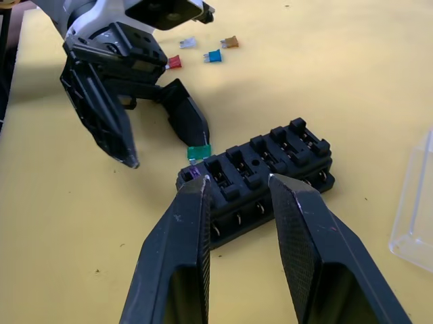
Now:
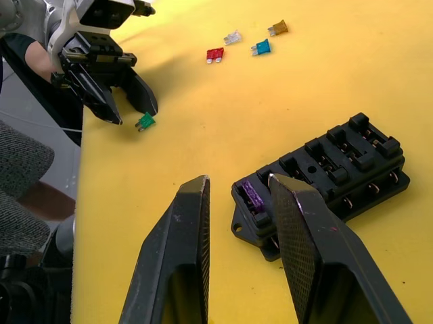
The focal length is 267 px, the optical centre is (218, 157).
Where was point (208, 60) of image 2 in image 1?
hidden
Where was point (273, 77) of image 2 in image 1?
[223, 83]
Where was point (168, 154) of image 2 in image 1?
hidden
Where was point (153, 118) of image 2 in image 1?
hidden
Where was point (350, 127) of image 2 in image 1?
[290, 129]
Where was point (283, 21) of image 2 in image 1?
[234, 37]
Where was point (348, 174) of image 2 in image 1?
[286, 167]
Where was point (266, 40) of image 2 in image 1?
[218, 51]
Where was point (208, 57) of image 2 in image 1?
hidden
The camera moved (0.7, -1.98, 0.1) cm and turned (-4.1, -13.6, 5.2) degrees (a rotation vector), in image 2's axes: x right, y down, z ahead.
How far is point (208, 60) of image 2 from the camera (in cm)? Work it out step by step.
Same point in image 1: hidden, so can't triangulate
Depth by eye ~ 29.7 cm
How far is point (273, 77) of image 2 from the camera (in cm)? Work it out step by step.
Same point in image 1: (223, 83)
Lens distortion: small
Corrected for the turn = (223, 83) rotated by (4.1, 13.6, -5.2) degrees = (281, 56)
Disparity in y = 56 - 77 = -21 px
Pixels from centre = 56 - 157 = -101 px
Depth = (focal length * move down - pixels from centre * move ahead) / disparity = (267 * (-1.98) - (-101) * 0.1) / (-21) = (-528.66 - (-10.1)) / (-21) = -518.56 / (-21) = 24.7 cm
